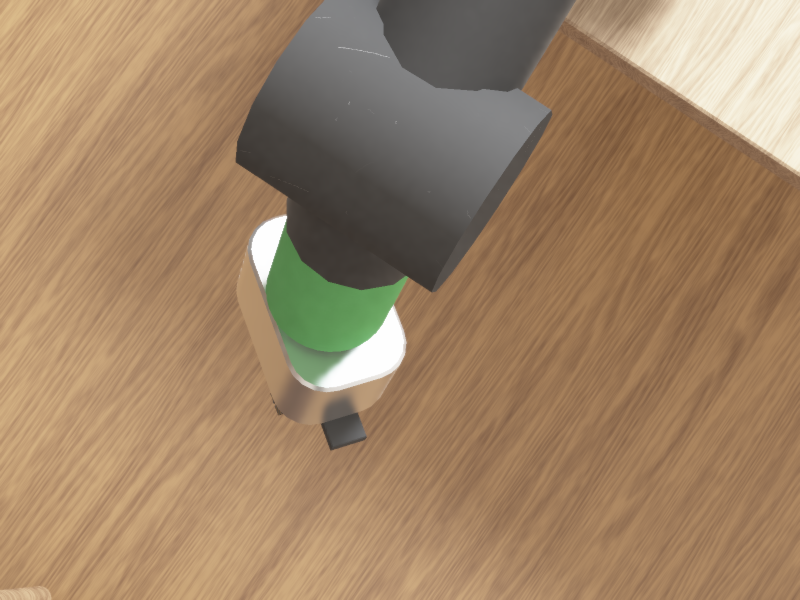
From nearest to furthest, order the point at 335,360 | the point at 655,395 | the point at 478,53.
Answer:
1. the point at 478,53
2. the point at 335,360
3. the point at 655,395

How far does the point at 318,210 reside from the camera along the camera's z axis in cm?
55.1

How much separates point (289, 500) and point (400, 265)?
1.326 meters

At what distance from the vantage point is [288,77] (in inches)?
20.72

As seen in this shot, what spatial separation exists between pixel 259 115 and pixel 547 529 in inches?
53.78

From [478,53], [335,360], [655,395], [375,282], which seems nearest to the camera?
[478,53]

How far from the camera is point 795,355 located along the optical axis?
187.3cm

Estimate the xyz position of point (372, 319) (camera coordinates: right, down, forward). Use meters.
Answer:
(-0.011, 0.008, 0.658)

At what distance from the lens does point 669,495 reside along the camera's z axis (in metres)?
1.848

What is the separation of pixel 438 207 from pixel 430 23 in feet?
0.199

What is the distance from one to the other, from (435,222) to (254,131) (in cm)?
6.9

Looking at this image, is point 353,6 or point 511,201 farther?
point 511,201

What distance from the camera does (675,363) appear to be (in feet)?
6.140

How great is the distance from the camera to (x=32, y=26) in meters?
1.932

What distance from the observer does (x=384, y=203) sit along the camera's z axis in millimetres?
529

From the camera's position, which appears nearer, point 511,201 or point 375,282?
point 375,282

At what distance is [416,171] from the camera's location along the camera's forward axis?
0.523 m

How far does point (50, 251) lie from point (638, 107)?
2.360ft

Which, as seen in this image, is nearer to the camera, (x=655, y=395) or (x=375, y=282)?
(x=375, y=282)

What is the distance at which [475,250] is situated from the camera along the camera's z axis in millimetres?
1892

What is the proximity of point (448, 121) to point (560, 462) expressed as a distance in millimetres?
1363

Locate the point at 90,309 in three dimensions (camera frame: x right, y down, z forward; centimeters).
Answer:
(-36.3, 1.1, 187.9)

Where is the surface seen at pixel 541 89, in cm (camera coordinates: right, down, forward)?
(17.0, -25.2, 192.2)
